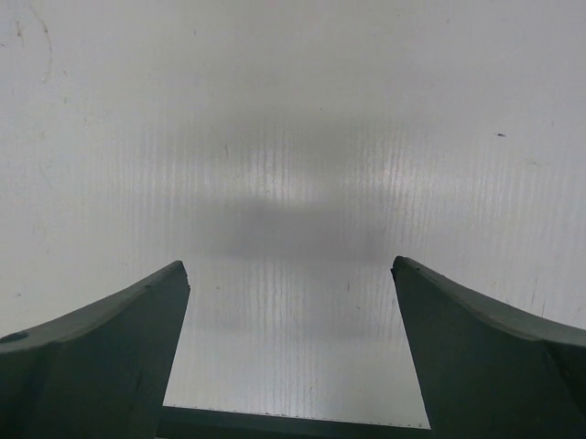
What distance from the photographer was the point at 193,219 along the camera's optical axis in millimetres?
221

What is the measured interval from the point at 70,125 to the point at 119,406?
194 millimetres

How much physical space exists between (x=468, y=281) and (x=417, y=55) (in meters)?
0.134

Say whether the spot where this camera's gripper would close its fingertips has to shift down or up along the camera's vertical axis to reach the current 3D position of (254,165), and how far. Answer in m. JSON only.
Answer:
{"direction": "up", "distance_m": 0.053}

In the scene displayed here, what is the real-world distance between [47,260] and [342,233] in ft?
0.630

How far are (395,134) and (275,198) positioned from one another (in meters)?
0.079

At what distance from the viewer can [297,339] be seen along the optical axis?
0.738 ft

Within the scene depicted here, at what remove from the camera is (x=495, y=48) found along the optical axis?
194mm

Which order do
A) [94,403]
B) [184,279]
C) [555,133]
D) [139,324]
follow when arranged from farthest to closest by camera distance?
[555,133] → [184,279] → [139,324] → [94,403]

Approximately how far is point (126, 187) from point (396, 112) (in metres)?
0.169

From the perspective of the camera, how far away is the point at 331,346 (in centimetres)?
22.3

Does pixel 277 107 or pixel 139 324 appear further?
pixel 277 107

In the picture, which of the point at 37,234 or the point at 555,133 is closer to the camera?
the point at 555,133

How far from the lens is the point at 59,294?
23.5cm

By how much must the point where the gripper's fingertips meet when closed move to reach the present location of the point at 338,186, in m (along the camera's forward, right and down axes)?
(0.063, 0.029, -0.040)

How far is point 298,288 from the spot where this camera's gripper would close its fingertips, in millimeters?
75

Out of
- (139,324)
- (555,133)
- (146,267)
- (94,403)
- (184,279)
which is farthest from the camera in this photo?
(146,267)

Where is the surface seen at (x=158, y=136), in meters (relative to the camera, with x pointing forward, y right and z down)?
(0.218, -0.081, -0.054)

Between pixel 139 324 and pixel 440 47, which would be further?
pixel 440 47

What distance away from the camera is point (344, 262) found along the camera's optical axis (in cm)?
21.7

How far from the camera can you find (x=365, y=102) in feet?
0.673

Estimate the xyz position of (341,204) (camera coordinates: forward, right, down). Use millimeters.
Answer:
(213, 29, -12)

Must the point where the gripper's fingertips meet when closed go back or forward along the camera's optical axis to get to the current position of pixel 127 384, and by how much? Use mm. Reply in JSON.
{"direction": "back", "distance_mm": 54}

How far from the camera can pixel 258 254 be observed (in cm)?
22.0

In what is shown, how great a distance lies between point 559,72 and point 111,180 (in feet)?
0.872

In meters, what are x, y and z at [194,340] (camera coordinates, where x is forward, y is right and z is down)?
(0.231, -0.063, 0.075)

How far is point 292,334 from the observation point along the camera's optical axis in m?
0.225
